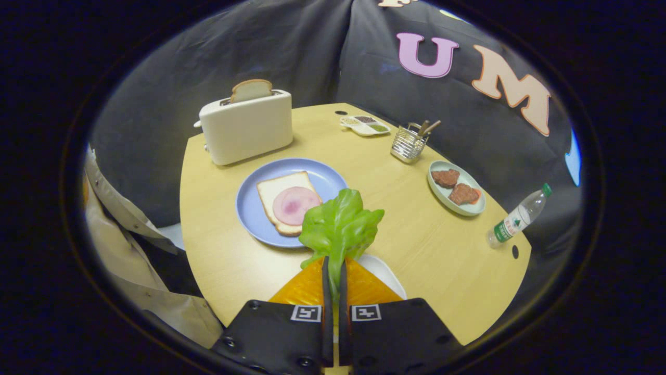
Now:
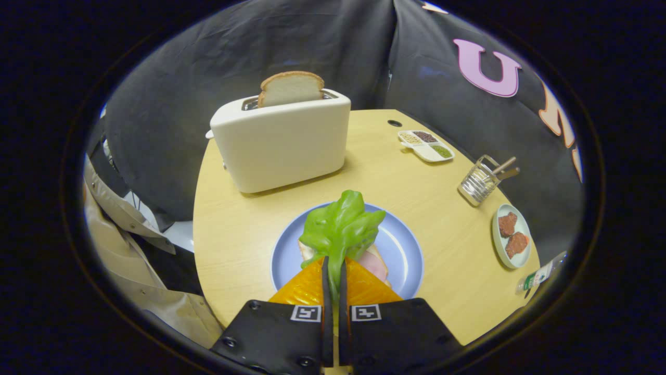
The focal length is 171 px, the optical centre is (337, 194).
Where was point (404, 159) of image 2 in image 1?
[343, 135]
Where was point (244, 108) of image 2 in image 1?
[221, 105]
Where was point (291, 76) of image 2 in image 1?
[251, 83]
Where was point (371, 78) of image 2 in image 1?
[322, 78]
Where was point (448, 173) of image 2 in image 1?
[383, 142]
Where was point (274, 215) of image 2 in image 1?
[242, 178]
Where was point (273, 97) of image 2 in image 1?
[240, 97]
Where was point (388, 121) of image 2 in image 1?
[335, 111]
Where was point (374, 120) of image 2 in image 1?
[324, 111]
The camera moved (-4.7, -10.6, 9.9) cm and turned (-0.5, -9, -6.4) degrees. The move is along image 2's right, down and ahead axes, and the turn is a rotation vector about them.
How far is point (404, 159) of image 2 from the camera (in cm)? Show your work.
Match in image 1: (343, 135)
Lens distortion: too large to triangulate
Estimated depth: about 40.2 cm
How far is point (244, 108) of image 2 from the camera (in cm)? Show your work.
Match in image 1: (221, 105)
Lens distortion: too large to triangulate
Estimated depth: about 20.6 cm
